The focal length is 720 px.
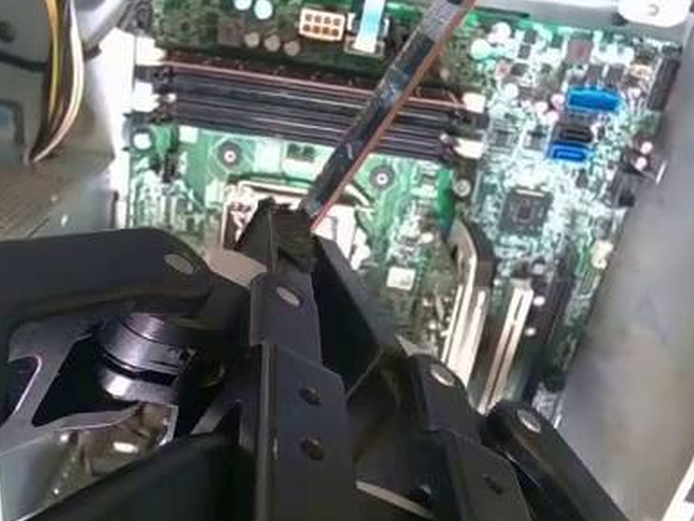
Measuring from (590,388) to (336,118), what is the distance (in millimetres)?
191

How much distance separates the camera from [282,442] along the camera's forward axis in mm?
78

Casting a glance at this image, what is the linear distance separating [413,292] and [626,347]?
0.343 ft

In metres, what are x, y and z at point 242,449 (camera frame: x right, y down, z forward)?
(-0.012, 0.022, 0.080)

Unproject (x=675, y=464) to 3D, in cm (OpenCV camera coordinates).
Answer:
(13.0, 8.2, 29.4)

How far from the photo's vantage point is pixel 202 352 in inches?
4.28

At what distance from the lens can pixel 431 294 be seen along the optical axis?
34.5 cm

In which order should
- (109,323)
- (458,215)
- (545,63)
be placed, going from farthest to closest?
(458,215)
(545,63)
(109,323)

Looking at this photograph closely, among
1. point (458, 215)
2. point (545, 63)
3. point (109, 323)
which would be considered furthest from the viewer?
point (458, 215)

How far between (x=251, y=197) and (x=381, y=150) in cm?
6.8

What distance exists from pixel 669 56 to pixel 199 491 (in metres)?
0.323

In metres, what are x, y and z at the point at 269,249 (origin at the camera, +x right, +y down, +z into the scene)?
(-0.015, -0.002, 0.136)

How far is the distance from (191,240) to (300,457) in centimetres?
30.2

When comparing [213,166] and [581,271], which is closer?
[213,166]

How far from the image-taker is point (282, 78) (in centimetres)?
31.3

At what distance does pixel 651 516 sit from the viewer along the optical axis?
0.304 m

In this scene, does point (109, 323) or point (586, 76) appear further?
point (586, 76)

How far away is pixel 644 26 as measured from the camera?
334mm

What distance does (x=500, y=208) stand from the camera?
0.362 metres

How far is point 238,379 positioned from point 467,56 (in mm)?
269

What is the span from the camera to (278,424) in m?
0.081

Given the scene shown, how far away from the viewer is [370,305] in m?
0.140
